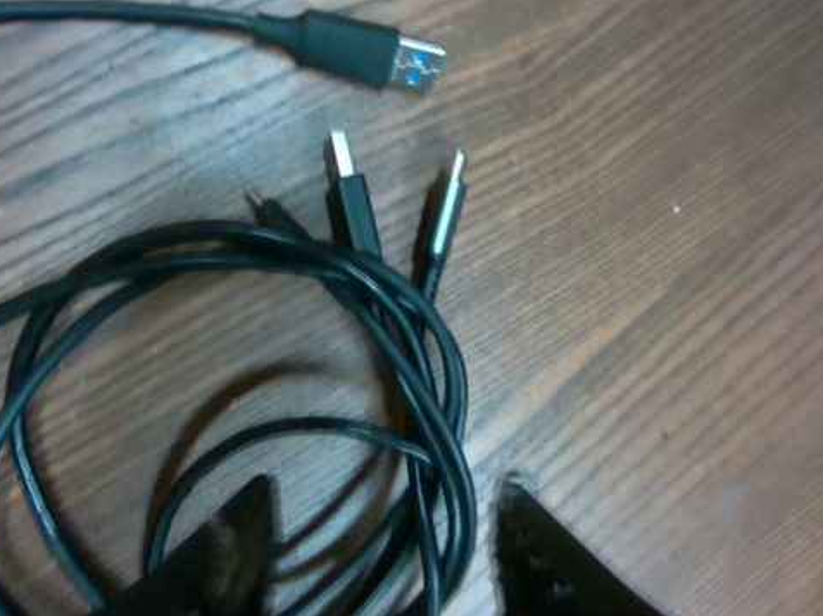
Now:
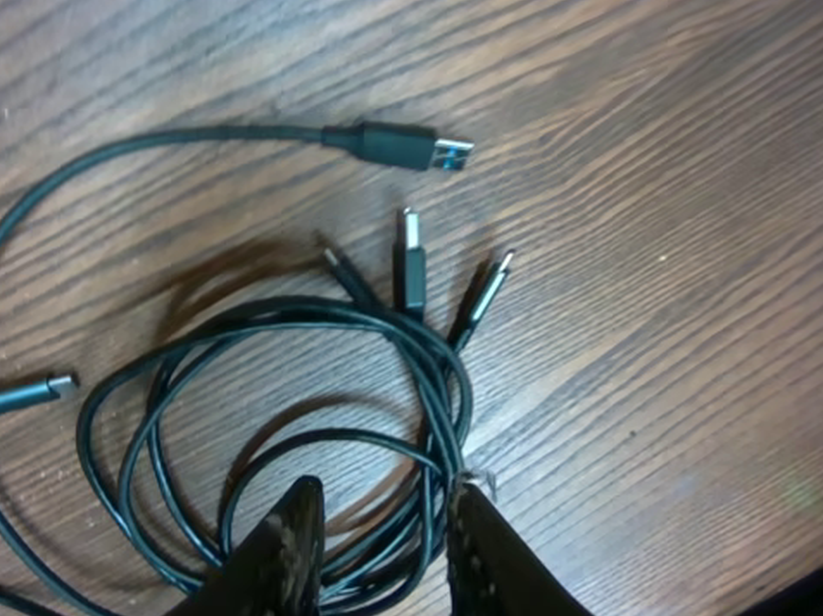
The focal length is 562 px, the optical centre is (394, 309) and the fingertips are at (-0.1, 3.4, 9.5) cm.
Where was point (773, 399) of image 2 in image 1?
[821, 385]
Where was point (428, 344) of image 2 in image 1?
[390, 292]
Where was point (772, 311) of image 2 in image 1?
[806, 275]
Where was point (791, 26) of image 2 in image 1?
out of view
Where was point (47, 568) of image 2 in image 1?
out of view
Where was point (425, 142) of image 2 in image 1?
[385, 39]
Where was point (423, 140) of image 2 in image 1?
[382, 37]
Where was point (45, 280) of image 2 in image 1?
out of view
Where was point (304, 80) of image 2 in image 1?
out of view
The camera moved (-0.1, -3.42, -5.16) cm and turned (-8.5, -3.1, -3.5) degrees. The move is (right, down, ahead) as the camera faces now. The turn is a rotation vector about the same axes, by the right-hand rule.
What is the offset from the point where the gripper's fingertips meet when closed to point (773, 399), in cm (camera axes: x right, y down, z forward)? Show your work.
Match in image 1: (821, 385)
Lens distortion: small
Without the rotation = (821, 385) rotated by (8.5, 3.1, 3.5) degrees = (862, 330)
Disparity in x = 862 - 773 = 89 px
Pixels from centre = 862 - 394 = 468 px
Depth = (focal length · move right - pixels from centre · move ahead) / disparity = (562 · (-0.1) - 468 · (-5.16)) / 89 = (-56.2 - (-2414.88)) / 89 = 2358.68 / 89 = 26.5 cm
Right of the camera ≈ 18.2 cm
Down from the camera ≈ 4.3 cm
From the fingertips = (right, down, depth) - fingertips = (18.2, 4.3, 26.5) - (-0.1, 3.4, 9.5) = (18.3, 0.9, 17.0) cm
Between the fingers? no
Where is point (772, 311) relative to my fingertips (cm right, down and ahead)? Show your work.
Match in image 1: (806, 275)
Lens distortion: small
Without the rotation = (806, 275) rotated by (8.5, 3.1, 3.5) degrees = (867, 215)
Disparity in y = 215 - 311 = -96 px
Pixels from centre = 215 - 309 = -94 px
Depth = (focal length · move down - pixels from centre · move ahead) / disparity = (562 · (-3.42) - (-94) · (-5.16)) / (-96) = (-1922.04 - 485.04) / (-96) = -2407.08 / (-96) = 25.1 cm
Right of the camera ≈ 17.1 cm
Down from the camera ≈ 0.1 cm
From the fingertips = (right, down, depth) - fingertips = (17.1, 0.1, 25.1) - (-0.1, 3.4, 9.5) = (17.2, -3.3, 15.6) cm
Between the fingers? no
